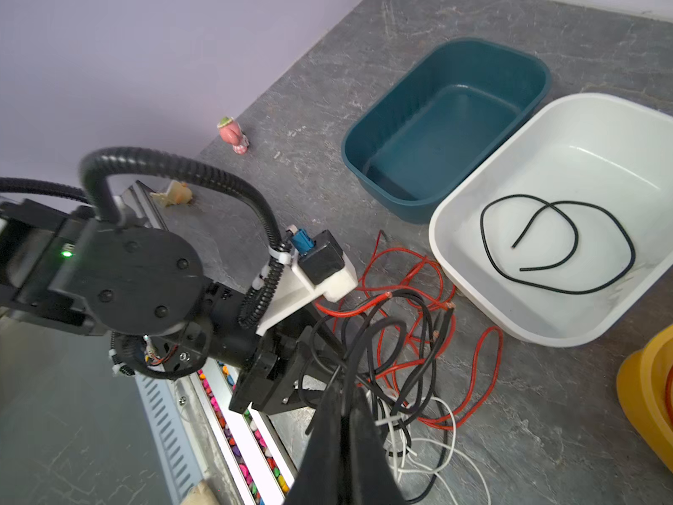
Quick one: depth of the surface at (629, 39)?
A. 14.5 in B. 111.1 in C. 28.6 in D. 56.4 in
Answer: A
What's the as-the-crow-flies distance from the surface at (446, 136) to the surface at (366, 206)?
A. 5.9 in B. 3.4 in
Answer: A
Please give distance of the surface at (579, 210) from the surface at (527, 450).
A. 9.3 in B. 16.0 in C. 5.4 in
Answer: A
